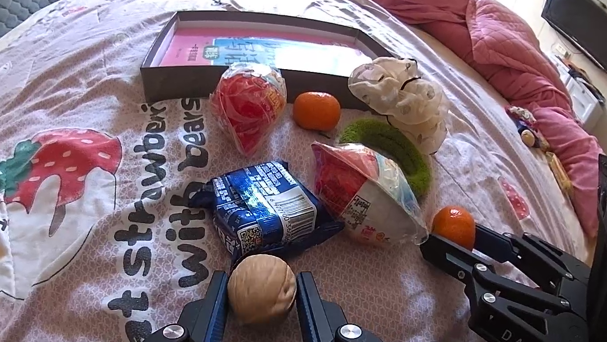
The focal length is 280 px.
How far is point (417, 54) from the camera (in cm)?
46.2
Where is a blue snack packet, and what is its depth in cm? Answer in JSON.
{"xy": [264, 210], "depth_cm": 14.0}
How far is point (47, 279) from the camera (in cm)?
11.6
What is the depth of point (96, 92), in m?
0.224
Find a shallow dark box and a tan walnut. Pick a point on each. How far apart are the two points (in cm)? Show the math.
Shallow dark box: at (180, 80), depth ~ 21.0 cm
Tan walnut: at (261, 289), depth ~ 10.2 cm
Gap in the image plane ~ 15.7 cm
Depth gap = 21.0 - 10.2 = 10.8 cm
Total distance = sqrt(gap in the image plane**2 + depth gap**2) = sqrt(15.7**2 + 10.8**2) = 19.1 cm
